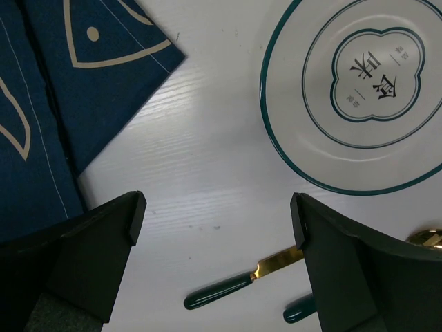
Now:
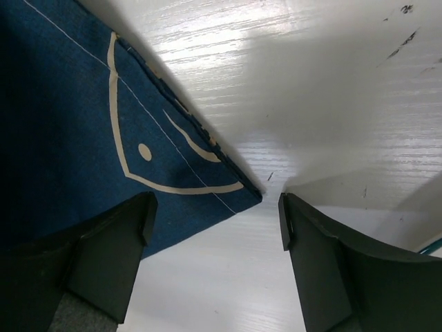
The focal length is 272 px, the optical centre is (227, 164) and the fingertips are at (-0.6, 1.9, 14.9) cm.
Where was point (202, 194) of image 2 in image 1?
[141, 58]
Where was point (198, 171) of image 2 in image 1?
[137, 35]
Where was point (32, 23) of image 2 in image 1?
out of view
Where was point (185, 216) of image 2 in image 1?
[128, 85]
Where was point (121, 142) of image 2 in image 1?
[71, 31]
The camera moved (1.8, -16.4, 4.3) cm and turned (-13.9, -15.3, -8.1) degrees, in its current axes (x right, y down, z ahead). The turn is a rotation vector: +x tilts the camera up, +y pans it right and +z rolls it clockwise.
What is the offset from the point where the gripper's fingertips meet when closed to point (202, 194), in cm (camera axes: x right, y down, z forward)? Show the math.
In image 1: (141, 58)
Lens distortion: small
Without the rotation = (141, 58) rotated by (13.9, 15.3, 8.1) degrees = (232, -28)
Parallax in y = -28 - 194 = -222 px
Pixels from centre = -28 - 164 = -192 px
Depth = (focal length * move down - pixels from centre * move ahead) / parallax = (272 * (-16.4) - (-192) * 4.3) / (-222) = (-4460.8 - (-825.6)) / (-222) = -3635.2 / (-222) = 16.4 cm
Right of the camera = (x - centre x) * depth / focal length = (202 - 227) * 16.4 / 272 = -1.5 cm
Down from the camera = (y - centre y) * depth / focal length = (194 - 164) * 16.4 / 272 = 1.8 cm
Offset = (right, down, depth) - fingertips = (-1.5, 1.8, 16.4) - (-0.6, 1.9, 14.9) = (-0.9, -0.1, 1.5) cm
Between the fingers? maybe
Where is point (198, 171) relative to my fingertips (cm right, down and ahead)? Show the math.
In image 1: (137, 35)
Lens distortion: small
Without the rotation = (137, 35) rotated by (13.9, 15.3, 8.1) degrees = (231, -58)
Parallax in y = -58 - 171 = -229 px
Pixels from centre = -58 - 164 = -222 px
Depth = (focal length * move down - pixels from centre * move ahead) / parallax = (272 * (-16.4) - (-222) * 4.3) / (-229) = (-4460.8 - (-954.6)) / (-229) = -3506.2 / (-229) = 15.3 cm
Right of the camera = (x - centre x) * depth / focal length = (198 - 227) * 15.3 / 272 = -1.6 cm
Down from the camera = (y - centre y) * depth / focal length = (171 - 164) * 15.3 / 272 = 0.4 cm
Offset = (right, down, depth) - fingertips = (-1.6, 0.4, 15.3) - (-0.6, 1.9, 14.9) = (-1.0, -1.5, 0.4) cm
Between the fingers? maybe
